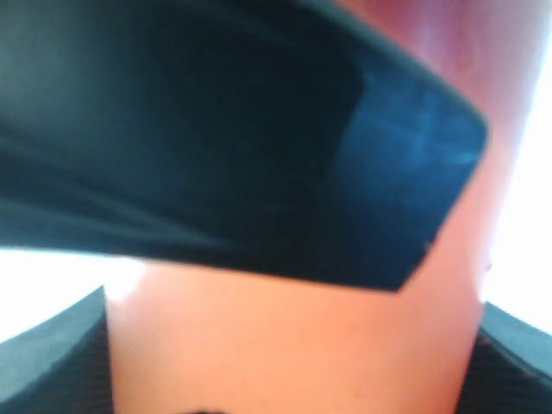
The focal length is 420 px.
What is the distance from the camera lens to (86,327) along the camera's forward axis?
0.079 metres

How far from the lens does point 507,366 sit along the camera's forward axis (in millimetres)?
74

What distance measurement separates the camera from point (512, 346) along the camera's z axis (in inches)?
3.00

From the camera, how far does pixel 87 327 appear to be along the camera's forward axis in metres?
0.079

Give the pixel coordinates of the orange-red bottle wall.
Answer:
(293, 336)
